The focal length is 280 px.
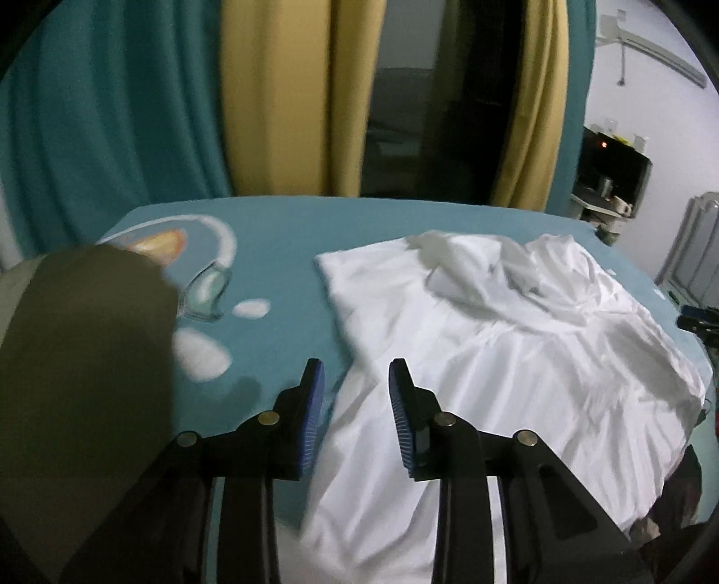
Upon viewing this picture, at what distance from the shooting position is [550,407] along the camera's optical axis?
0.185m

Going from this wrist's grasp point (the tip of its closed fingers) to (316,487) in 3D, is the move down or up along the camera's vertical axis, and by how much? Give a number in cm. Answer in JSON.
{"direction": "down", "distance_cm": 7.7}

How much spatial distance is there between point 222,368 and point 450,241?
258mm

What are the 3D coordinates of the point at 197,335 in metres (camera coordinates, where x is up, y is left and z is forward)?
(-0.037, 0.144, 0.217)

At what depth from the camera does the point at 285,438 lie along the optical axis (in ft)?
0.225

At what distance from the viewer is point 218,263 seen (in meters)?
0.294

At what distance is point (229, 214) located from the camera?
1.245 feet

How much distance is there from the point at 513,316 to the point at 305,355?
0.197 m

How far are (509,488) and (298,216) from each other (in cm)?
37.3

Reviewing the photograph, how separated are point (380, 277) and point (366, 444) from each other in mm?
166

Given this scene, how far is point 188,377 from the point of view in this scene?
0.610 ft

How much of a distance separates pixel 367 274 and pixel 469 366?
0.134 meters

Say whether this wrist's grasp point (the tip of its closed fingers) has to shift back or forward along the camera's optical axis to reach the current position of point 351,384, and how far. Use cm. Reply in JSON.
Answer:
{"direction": "forward", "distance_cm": 6.2}

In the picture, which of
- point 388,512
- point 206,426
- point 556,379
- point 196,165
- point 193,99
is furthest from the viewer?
point 196,165

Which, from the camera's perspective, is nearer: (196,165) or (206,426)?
(206,426)

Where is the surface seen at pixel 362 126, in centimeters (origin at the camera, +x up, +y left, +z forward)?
(29.6, -0.8, 42.5)

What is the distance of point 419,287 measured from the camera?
268mm

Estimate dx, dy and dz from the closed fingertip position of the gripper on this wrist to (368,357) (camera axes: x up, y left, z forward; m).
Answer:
(-0.012, -0.008, 0.072)

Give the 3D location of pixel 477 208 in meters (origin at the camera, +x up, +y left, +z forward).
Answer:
(0.154, -0.214, 0.448)

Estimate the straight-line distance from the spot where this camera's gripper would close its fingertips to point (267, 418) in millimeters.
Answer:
63

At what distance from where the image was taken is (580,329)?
0.233m

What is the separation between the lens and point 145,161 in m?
0.360

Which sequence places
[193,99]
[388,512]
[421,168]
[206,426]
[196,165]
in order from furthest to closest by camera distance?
[421,168], [196,165], [193,99], [206,426], [388,512]

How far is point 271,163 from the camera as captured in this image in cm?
45.2

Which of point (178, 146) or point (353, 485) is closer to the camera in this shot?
point (353, 485)

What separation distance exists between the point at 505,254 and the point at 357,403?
0.864 ft

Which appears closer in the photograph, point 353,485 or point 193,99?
point 353,485
